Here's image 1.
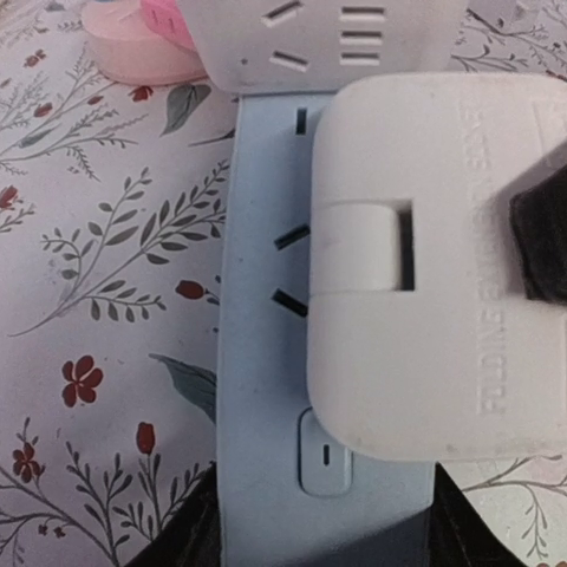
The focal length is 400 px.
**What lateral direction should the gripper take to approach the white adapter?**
right

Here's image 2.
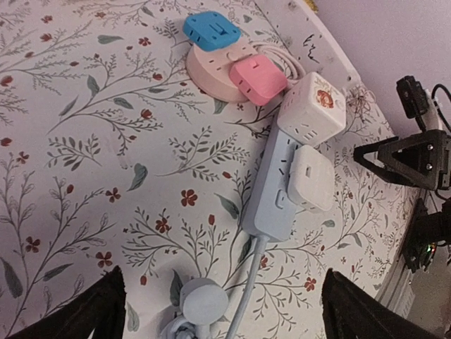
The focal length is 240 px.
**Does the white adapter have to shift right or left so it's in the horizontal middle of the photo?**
left

